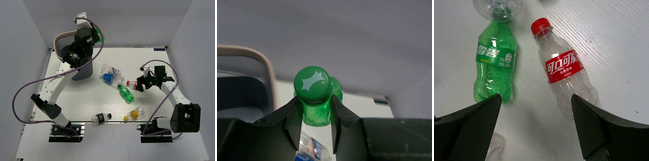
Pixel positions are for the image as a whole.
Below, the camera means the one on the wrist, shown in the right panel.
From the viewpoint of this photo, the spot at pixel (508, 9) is 18.4 cm away.
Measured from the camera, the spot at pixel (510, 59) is 20.8 cm away.
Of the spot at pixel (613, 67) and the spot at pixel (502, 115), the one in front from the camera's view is the spot at pixel (613, 67).
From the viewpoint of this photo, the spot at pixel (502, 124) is 26.6 cm away.
